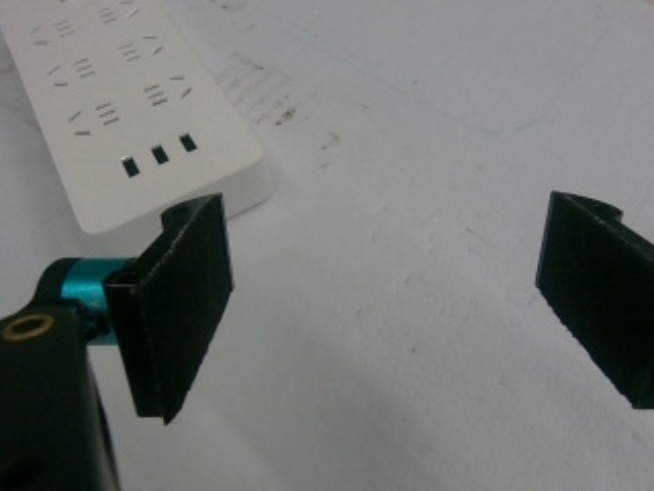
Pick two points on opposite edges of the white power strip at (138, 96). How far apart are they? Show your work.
True size ≈ 8.5 cm
Opposite edges: (43, 134), (205, 71)
Apparent size = √((205 - 43)² + (134 - 71)²) = 174 px
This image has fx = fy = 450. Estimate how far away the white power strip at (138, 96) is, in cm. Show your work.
Distance = focal length × true size / apparent size = 450 × 8.5 / 174 = 22.0 cm
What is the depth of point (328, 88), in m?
0.276
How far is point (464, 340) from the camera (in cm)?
19.2
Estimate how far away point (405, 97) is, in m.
0.274
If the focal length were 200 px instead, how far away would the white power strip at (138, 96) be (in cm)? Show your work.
Distance = focal length × true size / apparent size = 200 × 8.5 / 174 = 9.8 cm
